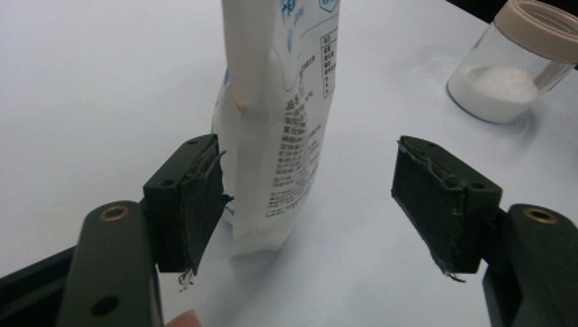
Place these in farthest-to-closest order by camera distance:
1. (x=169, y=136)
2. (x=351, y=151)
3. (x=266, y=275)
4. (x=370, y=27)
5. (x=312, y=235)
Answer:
(x=370, y=27) > (x=351, y=151) > (x=169, y=136) > (x=312, y=235) > (x=266, y=275)

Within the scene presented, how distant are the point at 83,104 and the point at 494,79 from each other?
0.349 metres

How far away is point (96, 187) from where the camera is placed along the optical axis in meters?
0.172

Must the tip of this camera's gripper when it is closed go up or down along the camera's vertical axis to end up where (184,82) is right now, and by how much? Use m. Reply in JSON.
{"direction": "up", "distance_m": 0.064}

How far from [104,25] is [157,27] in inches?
1.81

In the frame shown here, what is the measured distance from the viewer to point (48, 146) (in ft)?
0.599

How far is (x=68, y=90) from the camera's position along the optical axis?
8.44 inches

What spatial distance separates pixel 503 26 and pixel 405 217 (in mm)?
199

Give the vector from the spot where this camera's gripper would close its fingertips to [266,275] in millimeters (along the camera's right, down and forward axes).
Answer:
(-17, 66, 53)

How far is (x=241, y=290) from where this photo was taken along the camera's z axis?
154 millimetres

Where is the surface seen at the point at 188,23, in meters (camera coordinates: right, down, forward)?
(-0.104, -0.146, 0.306)

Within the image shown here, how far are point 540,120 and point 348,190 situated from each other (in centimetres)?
27.8

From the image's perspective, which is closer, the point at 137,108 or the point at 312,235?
the point at 312,235

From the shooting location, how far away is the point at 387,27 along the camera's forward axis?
40.2 centimetres

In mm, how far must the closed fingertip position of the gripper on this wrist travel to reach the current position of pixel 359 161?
134

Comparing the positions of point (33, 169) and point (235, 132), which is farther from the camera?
point (33, 169)

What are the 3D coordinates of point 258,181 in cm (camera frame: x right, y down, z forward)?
(-1.1, 0.6, 10.7)

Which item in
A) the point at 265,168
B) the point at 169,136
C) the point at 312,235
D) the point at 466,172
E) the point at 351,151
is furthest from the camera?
the point at 351,151

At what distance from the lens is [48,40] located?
24.4cm

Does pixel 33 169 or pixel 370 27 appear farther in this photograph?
pixel 370 27

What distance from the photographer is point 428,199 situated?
8.6cm

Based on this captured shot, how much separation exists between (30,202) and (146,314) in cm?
16.1

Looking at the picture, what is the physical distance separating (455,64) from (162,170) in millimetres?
406

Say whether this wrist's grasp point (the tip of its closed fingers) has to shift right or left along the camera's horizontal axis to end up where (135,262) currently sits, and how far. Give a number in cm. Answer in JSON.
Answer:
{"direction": "left", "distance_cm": 3.5}

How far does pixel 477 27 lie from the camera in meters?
0.475

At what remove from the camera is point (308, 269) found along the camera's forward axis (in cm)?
16.9

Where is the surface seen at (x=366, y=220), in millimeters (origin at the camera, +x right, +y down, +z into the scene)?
(52, 38, 198)
